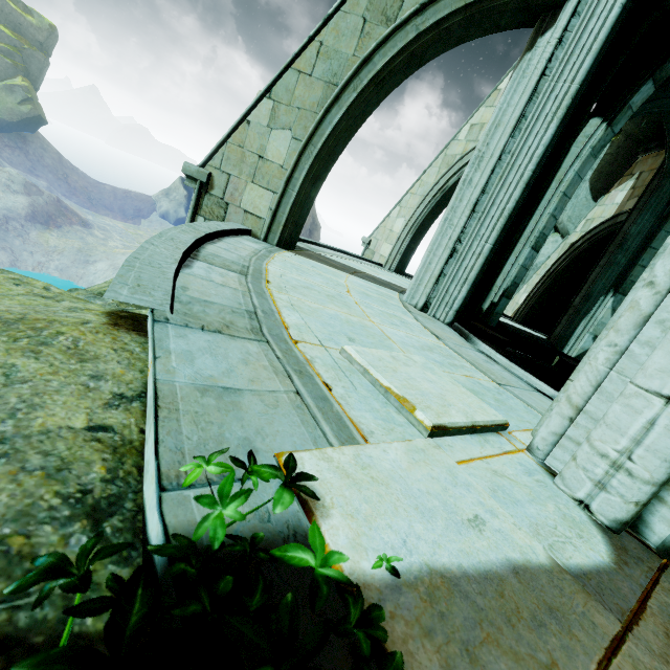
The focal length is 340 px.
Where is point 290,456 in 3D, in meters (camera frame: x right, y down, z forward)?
(-0.12, 0.33, 0.92)

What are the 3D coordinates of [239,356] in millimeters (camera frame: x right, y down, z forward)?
(-451, 101, 1577)

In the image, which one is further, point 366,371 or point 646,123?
point 646,123

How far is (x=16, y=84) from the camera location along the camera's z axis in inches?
1791

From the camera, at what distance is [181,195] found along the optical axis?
191ft

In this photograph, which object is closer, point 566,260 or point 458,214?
point 458,214

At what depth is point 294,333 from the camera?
84.6 inches

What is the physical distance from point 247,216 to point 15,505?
532 centimetres

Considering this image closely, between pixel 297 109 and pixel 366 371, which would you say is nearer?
pixel 366 371

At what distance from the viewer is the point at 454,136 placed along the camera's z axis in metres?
9.46

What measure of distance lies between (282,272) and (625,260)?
9.38 m

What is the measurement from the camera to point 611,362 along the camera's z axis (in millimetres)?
1658

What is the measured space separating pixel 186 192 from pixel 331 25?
62904mm

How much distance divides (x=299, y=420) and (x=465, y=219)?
446cm

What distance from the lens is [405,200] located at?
35.0 feet

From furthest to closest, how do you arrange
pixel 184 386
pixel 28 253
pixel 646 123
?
pixel 28 253
pixel 646 123
pixel 184 386

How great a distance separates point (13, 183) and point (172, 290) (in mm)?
51514

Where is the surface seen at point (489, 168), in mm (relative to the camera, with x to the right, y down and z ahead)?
(2108, -2280, 4574)

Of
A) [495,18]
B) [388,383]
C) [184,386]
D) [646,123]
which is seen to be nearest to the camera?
[184,386]

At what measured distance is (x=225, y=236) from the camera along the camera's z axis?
4391mm

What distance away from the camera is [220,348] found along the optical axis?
5.18 ft

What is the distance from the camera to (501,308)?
8117 mm

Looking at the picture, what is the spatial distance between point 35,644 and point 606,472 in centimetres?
195
